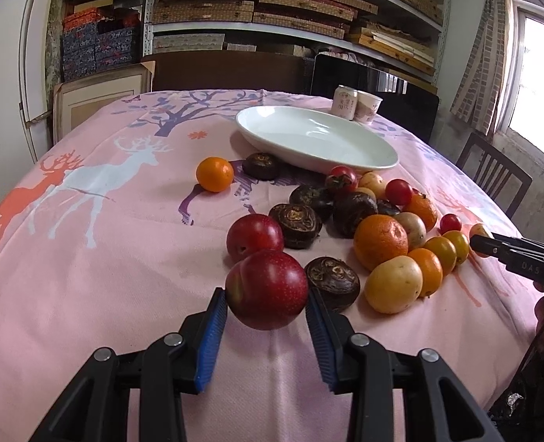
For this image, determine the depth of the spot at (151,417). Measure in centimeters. The spot at (151,417) sits 3.7 cm from the camera.
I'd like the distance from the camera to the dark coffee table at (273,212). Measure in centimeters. I'd need a view that shows the dark coffee table, and this one doesn't.
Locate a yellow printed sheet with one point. I don't see the yellow printed sheet anywhere in the frame.
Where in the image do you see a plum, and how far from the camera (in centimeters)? (267,289), 10.0 cm
